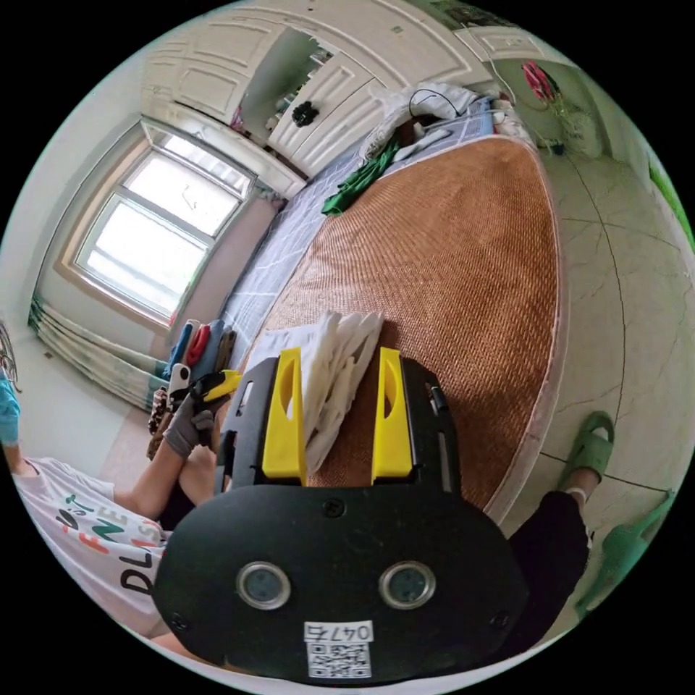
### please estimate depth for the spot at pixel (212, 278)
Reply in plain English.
The distance from the camera to the spot at pixel (212, 278) is 6.9 ft.

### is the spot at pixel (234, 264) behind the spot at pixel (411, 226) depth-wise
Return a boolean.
true

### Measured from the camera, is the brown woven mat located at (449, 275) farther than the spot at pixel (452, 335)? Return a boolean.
true

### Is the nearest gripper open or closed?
The gripper is open, with its two yellow jaws apart.

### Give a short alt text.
Fisheye view from a gripper over a bed in a bedroom, with folded clothes and a seated person to the left.

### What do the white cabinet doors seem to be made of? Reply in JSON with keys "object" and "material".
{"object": "white cabinet doors", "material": "painted wood or wood-like board"}

